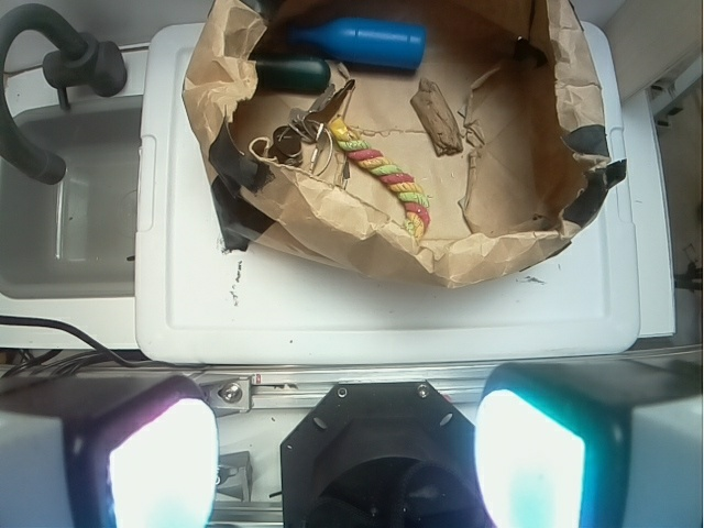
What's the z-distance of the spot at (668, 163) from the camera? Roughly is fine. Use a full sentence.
The spot at (668, 163) sits 30cm from the camera.
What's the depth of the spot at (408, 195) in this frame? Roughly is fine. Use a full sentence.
The spot at (408, 195) sits 29cm from the camera.
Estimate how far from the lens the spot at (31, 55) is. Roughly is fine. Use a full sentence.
The distance between the camera and the spot at (31, 55) comes out to 33cm.
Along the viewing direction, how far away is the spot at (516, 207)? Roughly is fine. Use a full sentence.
In this image, the depth of the spot at (516, 207) is roughly 29cm.
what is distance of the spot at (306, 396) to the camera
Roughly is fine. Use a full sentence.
In this image, the depth of the spot at (306, 396) is roughly 30cm.
